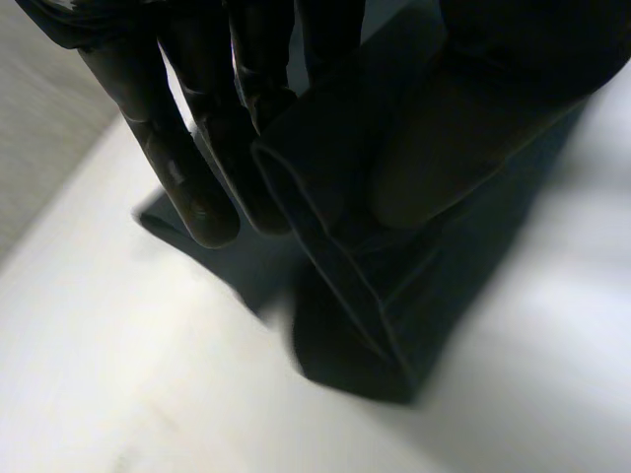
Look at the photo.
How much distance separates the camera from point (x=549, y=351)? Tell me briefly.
From the viewpoint of this photo, point (x=549, y=351) is 27.4 cm away.
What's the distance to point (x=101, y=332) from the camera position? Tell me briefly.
The range from the camera to point (x=101, y=332) is 46.4 cm.
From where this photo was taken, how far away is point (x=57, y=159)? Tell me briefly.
The range from the camera to point (x=57, y=159) is 69.5 cm.
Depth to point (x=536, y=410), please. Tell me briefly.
Point (x=536, y=410) lies at roughly 26.1 cm from the camera.
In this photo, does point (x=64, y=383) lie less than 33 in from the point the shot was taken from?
yep
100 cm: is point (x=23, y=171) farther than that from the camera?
nope
